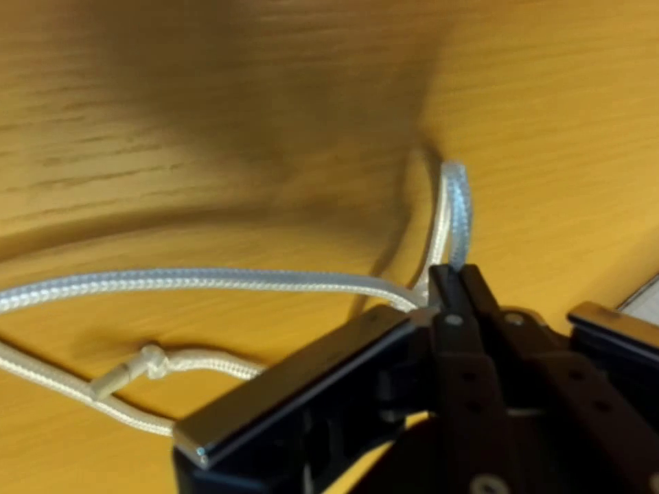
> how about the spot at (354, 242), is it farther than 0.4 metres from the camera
nope
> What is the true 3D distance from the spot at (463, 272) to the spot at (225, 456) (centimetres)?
9.7
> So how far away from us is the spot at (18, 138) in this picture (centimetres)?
11.8
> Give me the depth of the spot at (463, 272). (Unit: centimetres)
15.7
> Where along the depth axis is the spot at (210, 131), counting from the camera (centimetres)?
13.1
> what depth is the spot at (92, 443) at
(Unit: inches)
7.9
